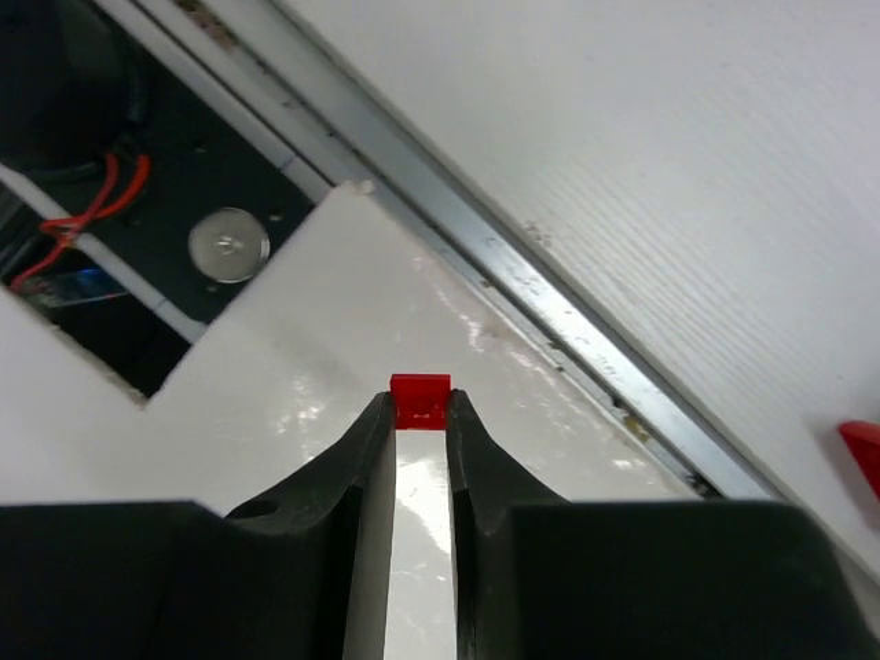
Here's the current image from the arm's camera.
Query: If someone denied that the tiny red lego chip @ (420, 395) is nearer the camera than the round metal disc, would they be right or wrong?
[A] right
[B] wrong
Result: [B] wrong
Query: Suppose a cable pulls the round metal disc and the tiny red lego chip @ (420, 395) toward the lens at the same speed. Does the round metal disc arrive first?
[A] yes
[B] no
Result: [B] no
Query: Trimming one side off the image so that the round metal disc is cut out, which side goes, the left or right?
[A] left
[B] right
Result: [A] left
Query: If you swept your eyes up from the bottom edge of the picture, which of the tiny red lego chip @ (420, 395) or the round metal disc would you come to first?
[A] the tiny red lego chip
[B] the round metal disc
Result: [A] the tiny red lego chip
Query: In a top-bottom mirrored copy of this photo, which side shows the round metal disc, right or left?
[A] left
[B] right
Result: [A] left
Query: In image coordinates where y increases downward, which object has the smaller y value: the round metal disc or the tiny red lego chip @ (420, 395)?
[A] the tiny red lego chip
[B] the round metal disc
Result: [B] the round metal disc
